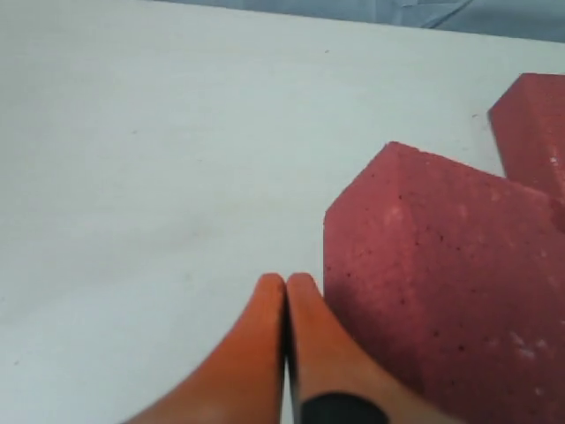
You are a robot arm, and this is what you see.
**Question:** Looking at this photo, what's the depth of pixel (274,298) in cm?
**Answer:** 9.9

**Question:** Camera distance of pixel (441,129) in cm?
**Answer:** 33.1

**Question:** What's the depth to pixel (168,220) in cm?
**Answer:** 27.1

